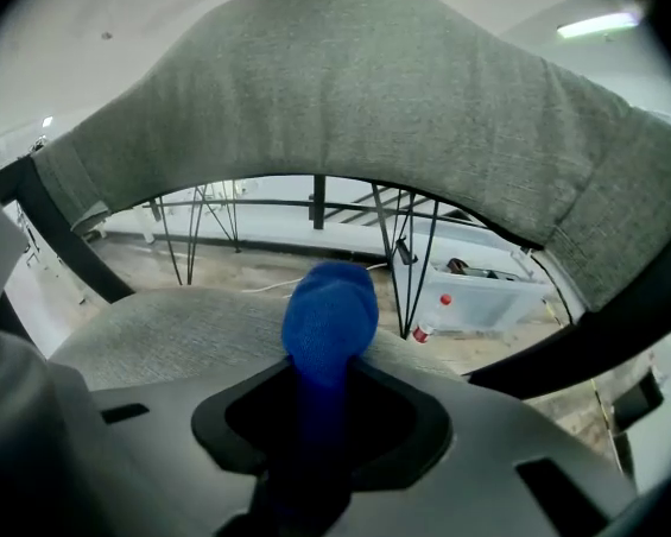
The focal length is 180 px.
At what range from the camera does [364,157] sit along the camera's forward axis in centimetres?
14.9

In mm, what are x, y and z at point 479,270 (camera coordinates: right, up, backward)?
(727, -9, -782)

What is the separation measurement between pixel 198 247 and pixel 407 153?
1.269 meters

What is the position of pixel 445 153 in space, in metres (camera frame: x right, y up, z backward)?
(0.085, 0.086, -0.112)

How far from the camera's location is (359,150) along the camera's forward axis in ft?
0.483

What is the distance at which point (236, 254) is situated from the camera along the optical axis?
95.4 cm

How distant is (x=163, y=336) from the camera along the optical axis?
0.105 m

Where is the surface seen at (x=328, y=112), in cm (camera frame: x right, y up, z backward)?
(-0.5, 14.6, -13.6)

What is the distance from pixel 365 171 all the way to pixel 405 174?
0.124ft

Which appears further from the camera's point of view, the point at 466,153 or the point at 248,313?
the point at 248,313

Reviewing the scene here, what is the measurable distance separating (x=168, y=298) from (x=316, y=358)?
169 mm

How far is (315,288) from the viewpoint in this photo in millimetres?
128

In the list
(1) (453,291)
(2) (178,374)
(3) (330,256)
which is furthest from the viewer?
(3) (330,256)

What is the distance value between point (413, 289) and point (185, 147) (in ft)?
1.948

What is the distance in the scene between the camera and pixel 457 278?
0.446 metres

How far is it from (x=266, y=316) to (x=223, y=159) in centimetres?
17.6

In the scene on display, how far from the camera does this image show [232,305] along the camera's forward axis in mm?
146

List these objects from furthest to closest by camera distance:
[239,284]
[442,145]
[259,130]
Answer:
[239,284]
[259,130]
[442,145]

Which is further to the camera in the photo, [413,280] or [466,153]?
[413,280]

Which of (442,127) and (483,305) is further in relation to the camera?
(483,305)

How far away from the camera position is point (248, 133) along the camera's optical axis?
15.0 centimetres

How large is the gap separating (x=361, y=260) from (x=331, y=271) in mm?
819

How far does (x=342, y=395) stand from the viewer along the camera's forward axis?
0.083 m
